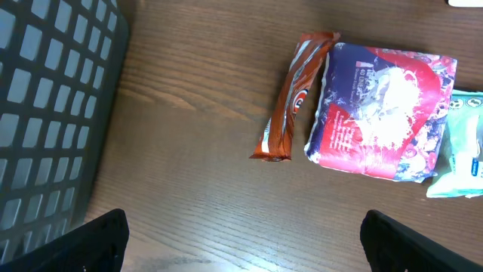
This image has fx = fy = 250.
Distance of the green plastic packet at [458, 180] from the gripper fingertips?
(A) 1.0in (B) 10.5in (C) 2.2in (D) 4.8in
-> (B)
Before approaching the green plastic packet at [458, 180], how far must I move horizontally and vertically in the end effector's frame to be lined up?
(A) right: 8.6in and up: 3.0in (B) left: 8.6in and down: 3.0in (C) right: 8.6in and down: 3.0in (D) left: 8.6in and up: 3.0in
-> (C)
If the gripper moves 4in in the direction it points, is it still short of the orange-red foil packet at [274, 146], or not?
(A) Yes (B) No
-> (A)
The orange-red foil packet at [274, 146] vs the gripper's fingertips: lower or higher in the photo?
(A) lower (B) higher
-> (B)
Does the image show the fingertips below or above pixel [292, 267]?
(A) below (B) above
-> (B)
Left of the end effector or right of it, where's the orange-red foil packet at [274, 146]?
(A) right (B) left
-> (A)
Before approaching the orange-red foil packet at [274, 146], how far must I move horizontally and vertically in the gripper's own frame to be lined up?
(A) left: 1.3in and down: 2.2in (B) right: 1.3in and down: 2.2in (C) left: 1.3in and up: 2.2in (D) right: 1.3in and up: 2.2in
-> (B)
